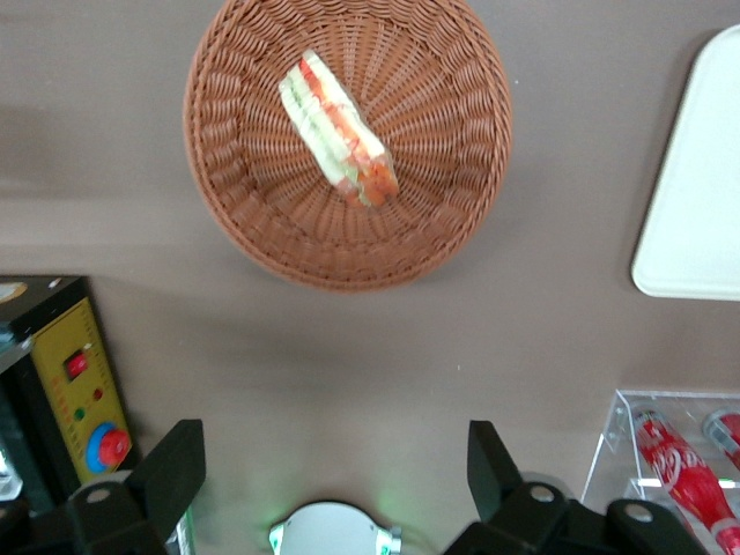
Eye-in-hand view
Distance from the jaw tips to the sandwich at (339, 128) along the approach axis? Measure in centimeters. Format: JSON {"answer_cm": 21.3}
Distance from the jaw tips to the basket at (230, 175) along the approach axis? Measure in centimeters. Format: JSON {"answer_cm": 30.1}
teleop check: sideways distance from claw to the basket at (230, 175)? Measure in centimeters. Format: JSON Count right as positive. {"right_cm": -12.7}
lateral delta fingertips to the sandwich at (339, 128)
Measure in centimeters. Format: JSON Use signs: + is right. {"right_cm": -1.3}
